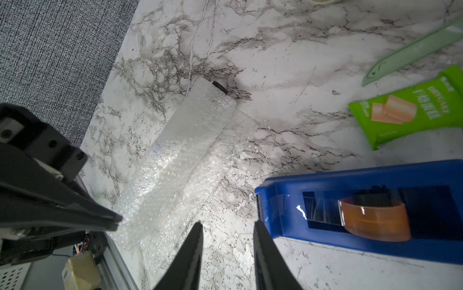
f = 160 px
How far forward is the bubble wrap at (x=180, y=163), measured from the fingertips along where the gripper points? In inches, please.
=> roughly 6.4 in
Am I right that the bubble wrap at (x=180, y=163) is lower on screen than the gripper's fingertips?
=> no
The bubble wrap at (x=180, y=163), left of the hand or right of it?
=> left
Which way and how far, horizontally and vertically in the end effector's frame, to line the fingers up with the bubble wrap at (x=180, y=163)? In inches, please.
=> left: 3.0 in, down: 2.5 in
